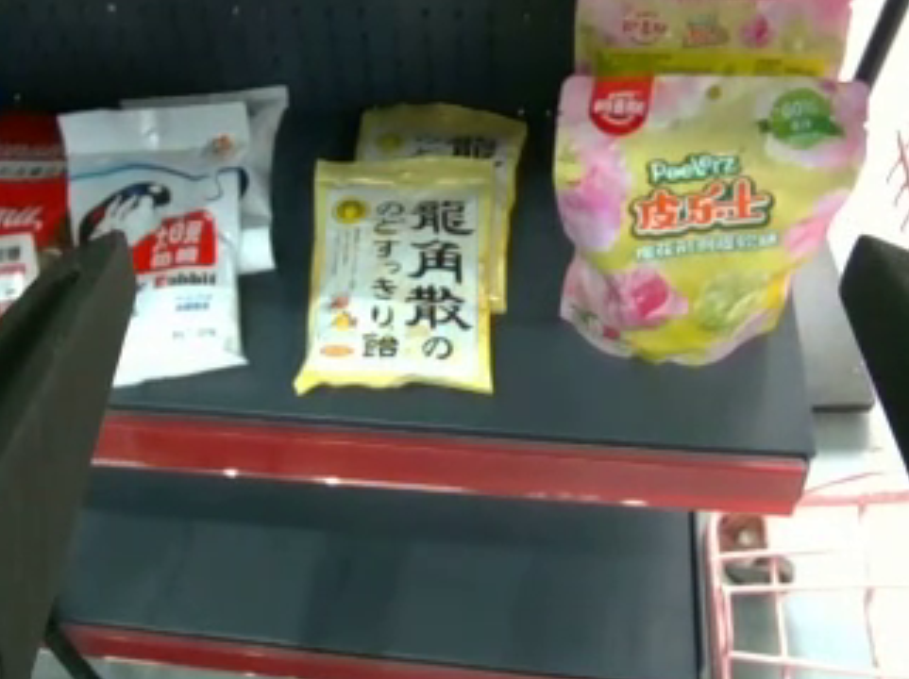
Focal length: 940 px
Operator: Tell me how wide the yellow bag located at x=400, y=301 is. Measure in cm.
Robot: 12.2 centimetres.
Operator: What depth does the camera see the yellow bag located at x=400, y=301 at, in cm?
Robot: 64.3 centimetres.
